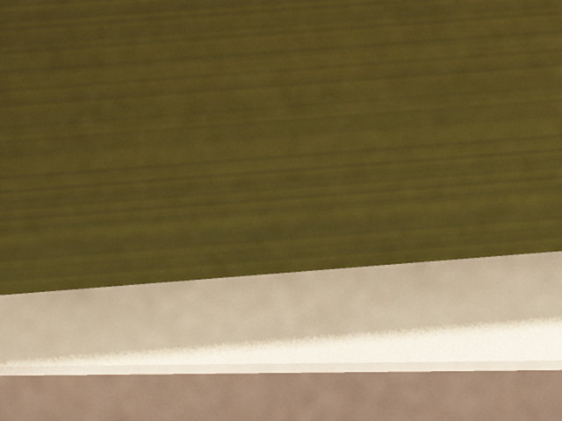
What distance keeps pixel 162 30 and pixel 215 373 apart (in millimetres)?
108

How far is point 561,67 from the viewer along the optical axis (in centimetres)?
38.5

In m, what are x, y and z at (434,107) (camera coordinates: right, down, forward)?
(0.050, -0.034, 0.388)

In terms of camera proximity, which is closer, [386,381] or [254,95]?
[386,381]

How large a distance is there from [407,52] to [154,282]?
0.377ft

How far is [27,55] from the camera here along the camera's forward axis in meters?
0.373

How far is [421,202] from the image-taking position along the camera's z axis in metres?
0.400

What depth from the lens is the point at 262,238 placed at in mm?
401

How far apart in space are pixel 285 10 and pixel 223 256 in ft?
0.283

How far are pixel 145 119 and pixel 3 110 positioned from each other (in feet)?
0.147

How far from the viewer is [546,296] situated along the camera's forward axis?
0.379 m

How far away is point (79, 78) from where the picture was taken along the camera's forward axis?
1.237 ft

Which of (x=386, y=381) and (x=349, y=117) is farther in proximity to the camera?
(x=349, y=117)

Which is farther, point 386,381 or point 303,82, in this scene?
point 303,82

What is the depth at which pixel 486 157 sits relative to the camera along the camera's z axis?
39.5 cm

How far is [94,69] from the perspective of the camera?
376 millimetres

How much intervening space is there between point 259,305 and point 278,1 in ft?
0.319

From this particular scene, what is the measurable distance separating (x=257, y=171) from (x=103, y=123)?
5.3cm

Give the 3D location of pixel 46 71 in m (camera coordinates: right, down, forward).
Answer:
(-0.074, -0.044, 0.375)

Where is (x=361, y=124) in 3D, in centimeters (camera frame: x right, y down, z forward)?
(2.6, -2.8, 38.9)

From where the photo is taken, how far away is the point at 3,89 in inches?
14.83
